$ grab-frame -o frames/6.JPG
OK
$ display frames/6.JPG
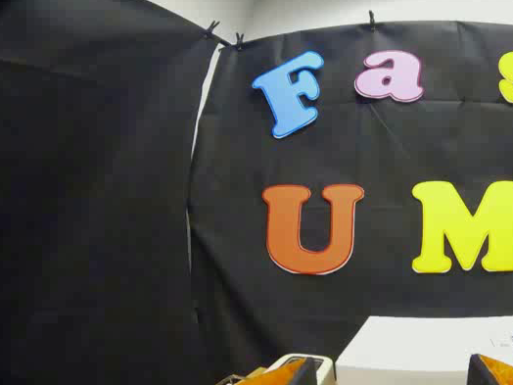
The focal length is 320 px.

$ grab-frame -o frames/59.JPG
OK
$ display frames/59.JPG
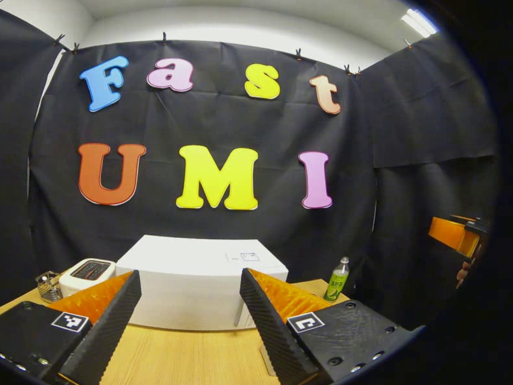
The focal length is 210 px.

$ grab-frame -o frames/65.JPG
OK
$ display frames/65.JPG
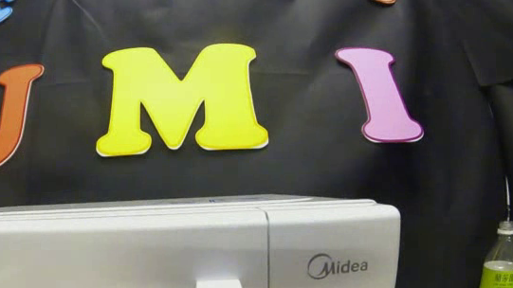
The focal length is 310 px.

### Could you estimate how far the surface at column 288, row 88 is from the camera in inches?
25.5 inches

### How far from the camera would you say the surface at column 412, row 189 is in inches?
24.2 inches

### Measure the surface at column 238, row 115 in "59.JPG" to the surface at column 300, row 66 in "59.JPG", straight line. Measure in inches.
22.1 inches

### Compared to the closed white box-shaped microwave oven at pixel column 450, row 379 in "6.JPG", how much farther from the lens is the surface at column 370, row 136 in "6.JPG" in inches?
22.5 inches

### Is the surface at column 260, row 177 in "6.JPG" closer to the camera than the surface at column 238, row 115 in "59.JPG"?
no

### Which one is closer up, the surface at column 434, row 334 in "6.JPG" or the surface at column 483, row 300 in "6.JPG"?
the surface at column 434, row 334 in "6.JPG"

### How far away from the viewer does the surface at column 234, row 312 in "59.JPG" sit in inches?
16.7 inches

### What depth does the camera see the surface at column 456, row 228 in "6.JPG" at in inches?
27.7 inches

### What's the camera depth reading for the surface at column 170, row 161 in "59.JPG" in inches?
30.8 inches

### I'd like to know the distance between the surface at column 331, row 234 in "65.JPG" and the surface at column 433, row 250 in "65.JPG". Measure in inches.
24.8 inches

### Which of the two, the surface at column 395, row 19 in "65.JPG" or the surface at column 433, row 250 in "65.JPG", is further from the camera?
the surface at column 395, row 19 in "65.JPG"

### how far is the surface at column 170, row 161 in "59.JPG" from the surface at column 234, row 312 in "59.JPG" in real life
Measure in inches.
26.5 inches

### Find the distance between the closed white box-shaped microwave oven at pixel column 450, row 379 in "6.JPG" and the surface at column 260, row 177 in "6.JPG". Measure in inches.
32.2 inches

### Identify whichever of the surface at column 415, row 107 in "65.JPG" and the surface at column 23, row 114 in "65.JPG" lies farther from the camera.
the surface at column 415, row 107 in "65.JPG"

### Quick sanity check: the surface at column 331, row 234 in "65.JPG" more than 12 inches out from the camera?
no

